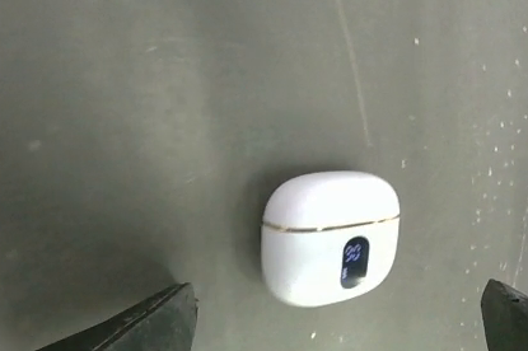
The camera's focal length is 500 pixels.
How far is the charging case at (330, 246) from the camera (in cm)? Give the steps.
True size ~ 4.4 cm
Edge pixels: (330, 172), (330, 304)
Apparent size = 304 - 172 = 132 px
Distance from the camera = focal length * true size / apparent size = 500 * 4.4 / 132 = 16.7 cm
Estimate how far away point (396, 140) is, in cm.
19.9
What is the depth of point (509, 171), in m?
0.26
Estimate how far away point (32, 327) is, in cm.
13.0
